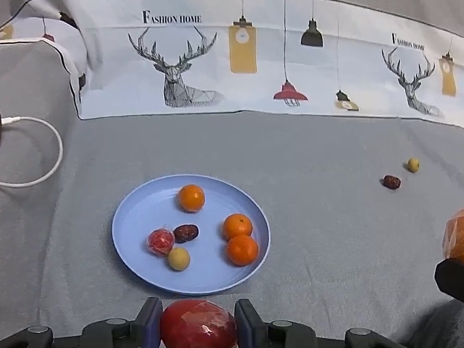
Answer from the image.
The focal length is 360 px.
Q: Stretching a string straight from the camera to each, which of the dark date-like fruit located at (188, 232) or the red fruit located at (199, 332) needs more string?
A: The dark date-like fruit.
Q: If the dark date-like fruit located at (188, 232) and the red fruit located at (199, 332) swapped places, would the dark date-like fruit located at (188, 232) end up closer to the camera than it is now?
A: Yes.
